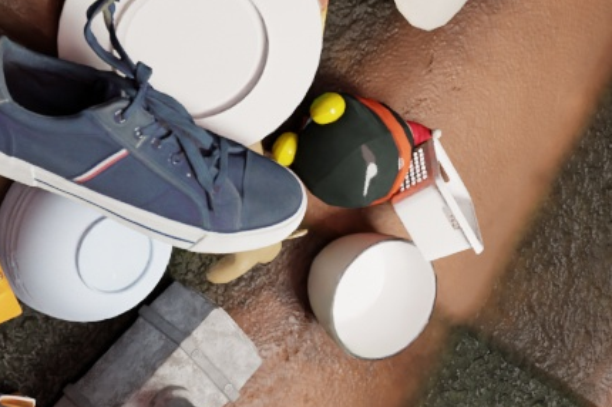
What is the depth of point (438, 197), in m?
1.131
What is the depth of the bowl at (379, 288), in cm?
117.9
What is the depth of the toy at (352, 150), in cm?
113.0
